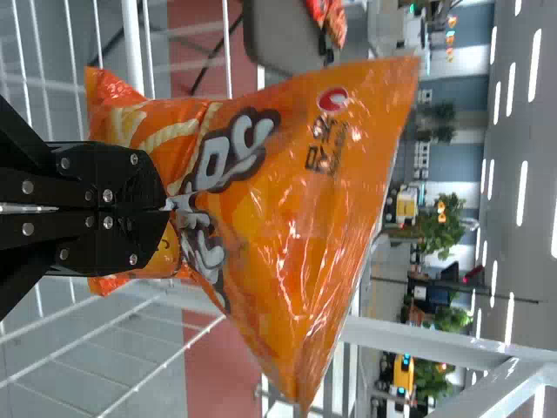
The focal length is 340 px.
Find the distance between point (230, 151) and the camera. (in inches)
About 6.3 inches
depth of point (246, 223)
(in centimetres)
About 13.7 centimetres
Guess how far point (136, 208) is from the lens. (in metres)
About 0.143 metres
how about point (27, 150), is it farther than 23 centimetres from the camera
Nope
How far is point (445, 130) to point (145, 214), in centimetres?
About 798.8 centimetres
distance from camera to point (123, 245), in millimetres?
About 138 millimetres
